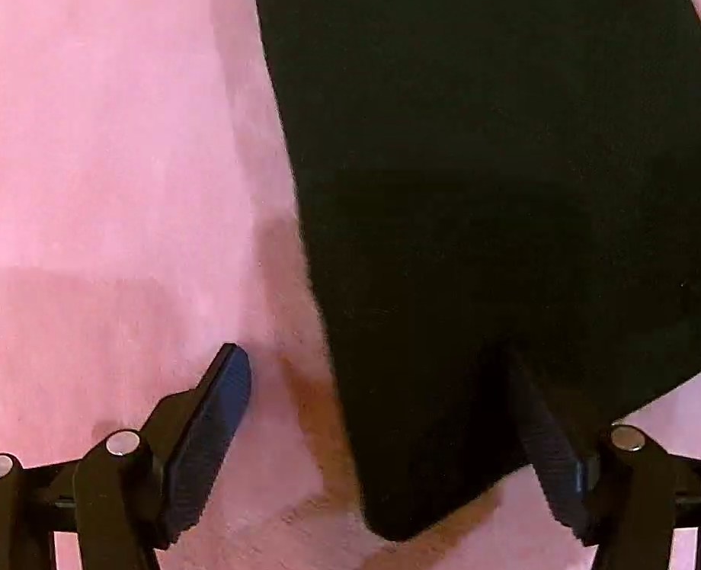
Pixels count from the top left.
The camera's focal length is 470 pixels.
Checking: how far is the black garment at x=492, y=141 from the pink blanket at x=13, y=157?
Answer:
0.163 m
how far is it the point at x=288, y=533 to the point at x=206, y=417
Answer:
0.039 m
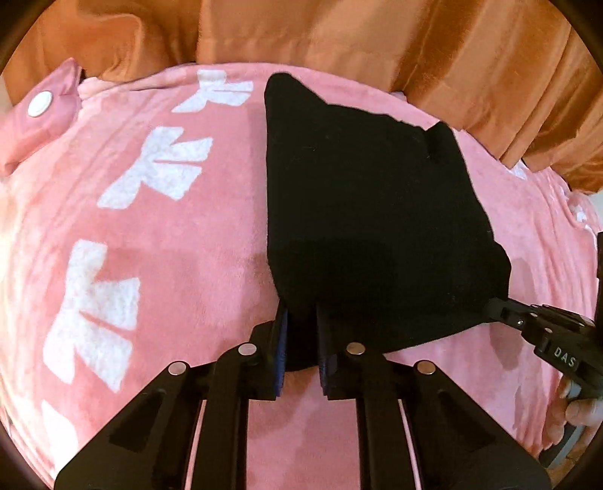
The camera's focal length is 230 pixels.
Checking: how far is the folded black garment at x=369, y=211 from the pink fleece blanket at x=189, y=264?
Answer:
0.124 m
how far is it the point at x=339, y=69 to the point at x=435, y=210
Answer:
0.258 m
